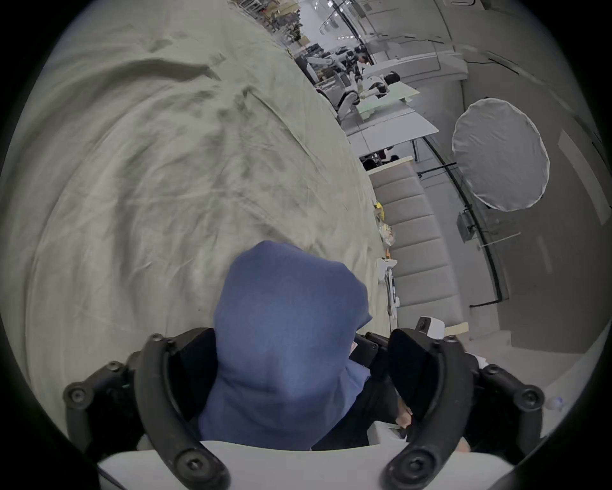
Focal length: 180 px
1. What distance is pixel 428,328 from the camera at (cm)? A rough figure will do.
17 centimetres
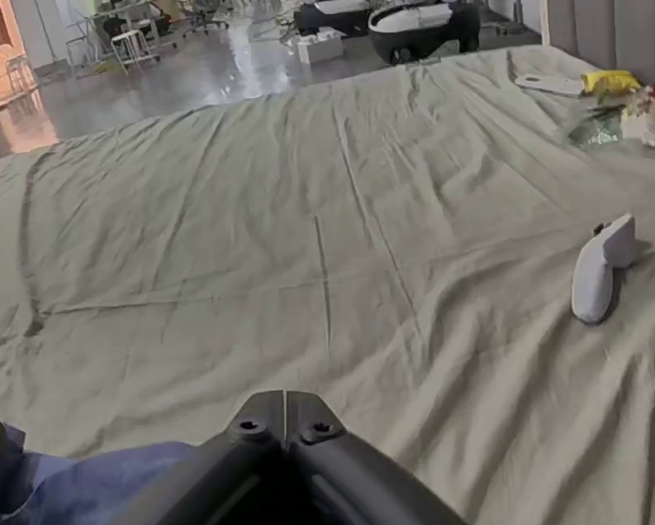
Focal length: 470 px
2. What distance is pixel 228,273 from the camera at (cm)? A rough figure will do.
53 centimetres
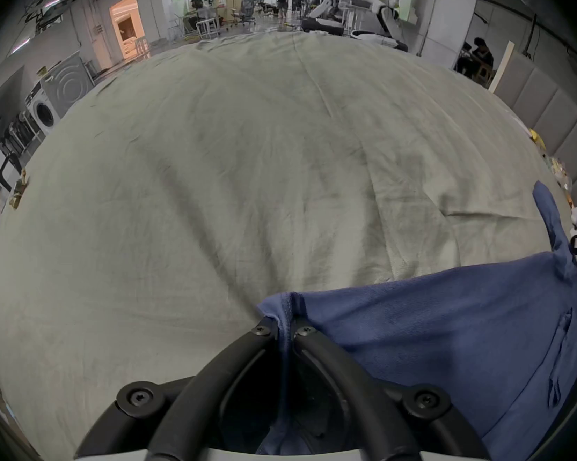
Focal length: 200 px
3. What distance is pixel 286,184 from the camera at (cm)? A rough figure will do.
13 centimetres
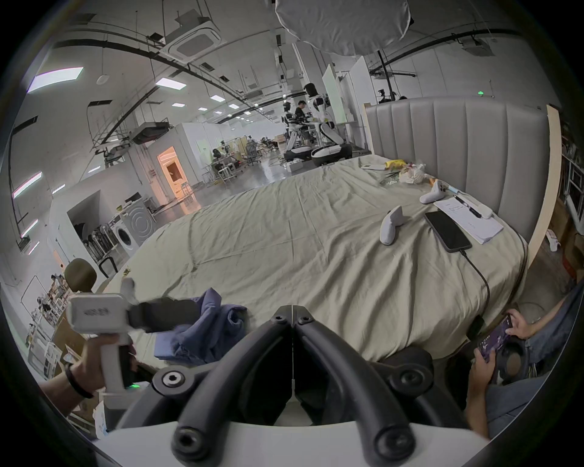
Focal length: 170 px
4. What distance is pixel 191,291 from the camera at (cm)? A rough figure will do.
44 centimetres
